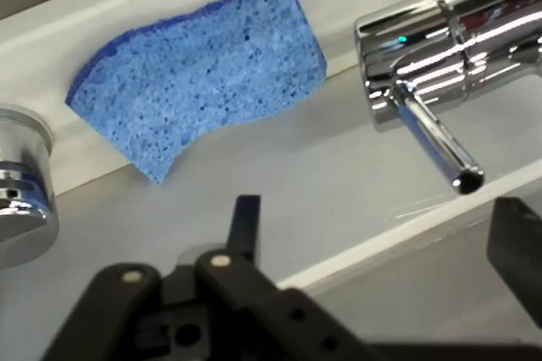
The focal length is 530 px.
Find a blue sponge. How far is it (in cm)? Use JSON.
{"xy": [211, 69], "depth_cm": 23.9}
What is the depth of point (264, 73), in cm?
25.2
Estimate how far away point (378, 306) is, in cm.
22.9
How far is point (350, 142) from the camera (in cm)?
26.3
